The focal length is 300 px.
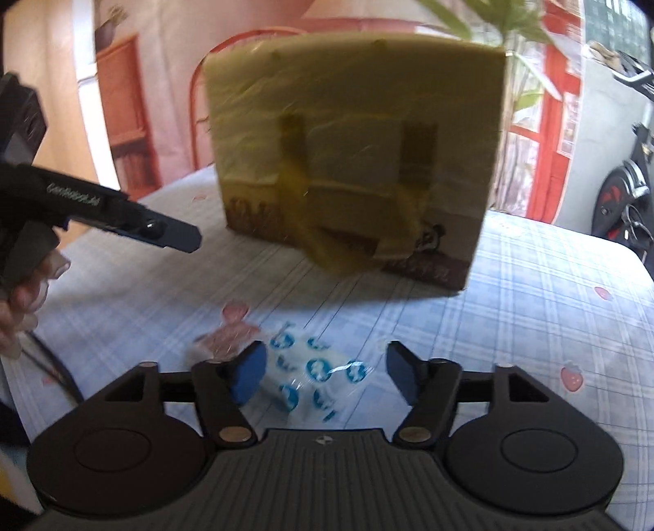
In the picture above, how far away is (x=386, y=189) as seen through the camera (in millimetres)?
242

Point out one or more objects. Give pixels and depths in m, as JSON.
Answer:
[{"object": "pinkish wrapped snack", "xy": [229, 335], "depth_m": 0.241}]

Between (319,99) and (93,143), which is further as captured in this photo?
(93,143)

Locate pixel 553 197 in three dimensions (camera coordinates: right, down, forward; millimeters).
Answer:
(530, -174, 546)

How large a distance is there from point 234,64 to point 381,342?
0.928 feet

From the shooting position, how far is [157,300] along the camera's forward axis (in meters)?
0.28

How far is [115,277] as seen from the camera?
314 mm

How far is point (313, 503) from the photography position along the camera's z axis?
39mm

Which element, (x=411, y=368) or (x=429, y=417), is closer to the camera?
(x=429, y=417)

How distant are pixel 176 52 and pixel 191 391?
0.77 metres

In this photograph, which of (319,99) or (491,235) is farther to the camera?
(491,235)

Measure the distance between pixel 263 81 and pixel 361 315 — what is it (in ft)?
0.74

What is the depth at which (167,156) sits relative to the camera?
27.01 inches

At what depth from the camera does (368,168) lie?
239 mm

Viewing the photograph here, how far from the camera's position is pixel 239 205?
340 millimetres

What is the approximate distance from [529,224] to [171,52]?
0.82 meters

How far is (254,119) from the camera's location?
0.26m

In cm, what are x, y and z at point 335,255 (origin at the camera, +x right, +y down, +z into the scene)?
(0.9, -1.4, 25.1)
